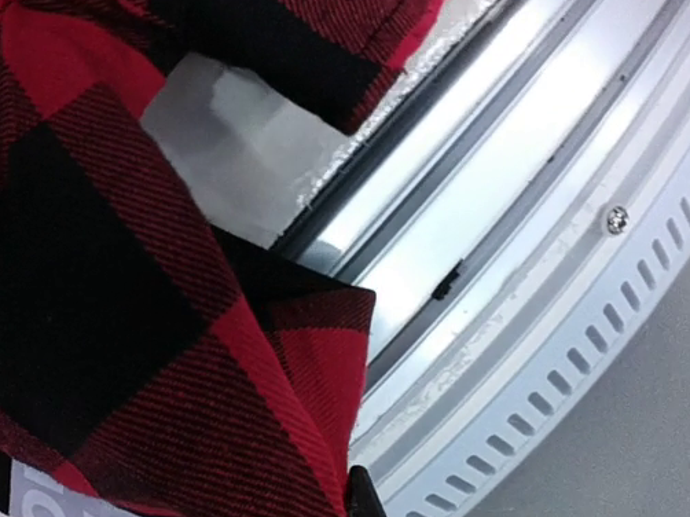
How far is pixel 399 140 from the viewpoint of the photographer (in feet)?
0.422

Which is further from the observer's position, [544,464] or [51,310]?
[544,464]

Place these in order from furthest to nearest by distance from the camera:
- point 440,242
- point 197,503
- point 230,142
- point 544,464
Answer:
1. point 544,464
2. point 440,242
3. point 230,142
4. point 197,503

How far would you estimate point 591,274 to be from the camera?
157mm

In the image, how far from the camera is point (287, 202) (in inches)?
5.00

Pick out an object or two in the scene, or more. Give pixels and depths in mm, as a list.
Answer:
- ribbed silver metal rail (547,222): 147 mm

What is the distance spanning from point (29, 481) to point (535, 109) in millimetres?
174

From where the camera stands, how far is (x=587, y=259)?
0.508ft

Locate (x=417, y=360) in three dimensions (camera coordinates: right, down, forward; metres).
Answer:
(0.023, 0.032, 0.150)

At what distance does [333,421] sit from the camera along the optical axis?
0.298 feet

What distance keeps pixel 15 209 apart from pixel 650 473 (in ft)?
0.967

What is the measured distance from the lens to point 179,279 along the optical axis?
0.240 feet

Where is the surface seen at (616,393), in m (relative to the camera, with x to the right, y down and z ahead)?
(0.116, 0.058, 0.181)

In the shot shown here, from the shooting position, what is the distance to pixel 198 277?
0.073 metres

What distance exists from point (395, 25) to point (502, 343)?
0.110m

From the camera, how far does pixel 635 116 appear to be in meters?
0.144

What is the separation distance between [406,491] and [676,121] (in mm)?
173

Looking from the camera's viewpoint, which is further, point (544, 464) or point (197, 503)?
point (544, 464)
